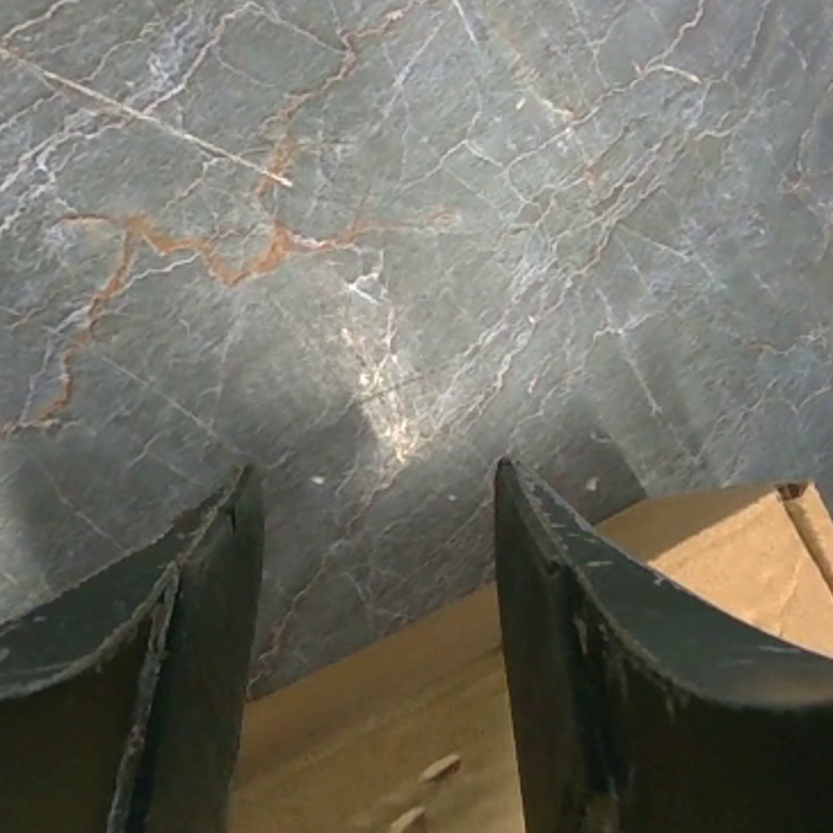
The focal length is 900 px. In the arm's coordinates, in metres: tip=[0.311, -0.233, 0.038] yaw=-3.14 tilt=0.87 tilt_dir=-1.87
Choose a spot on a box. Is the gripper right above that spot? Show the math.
Box: at (377, 795)
Going straight down, the gripper lands at: (327, 466)
Gap right in the image ≈ -0.007 m (measured parallel to the ground, though from here the point appears right of the landing spot)
Gap up in the image ≈ -0.039 m
Image right, in the arm's axes = (cos(yaw), sin(yaw)) = (cos(-3.14), sin(-3.14)) = (-1.000, -0.002)
Image up, in the arm's axes = (-sin(yaw), cos(yaw)) = (0.002, -1.000)
Move = gap right · image right + gap up · image up = -0.007 · (-1.000, -0.002) + (-0.039) · (0.002, -1.000) = (0.007, 0.039) m
Goal = tip + move = (0.311, -0.233) + (0.007, 0.039) = (0.318, -0.194) m
Length of the move = √(0.007² + 0.039²) = 0.040 m
Lined up (within 0.02 m)? 0.040 ≥ 0.02, so no
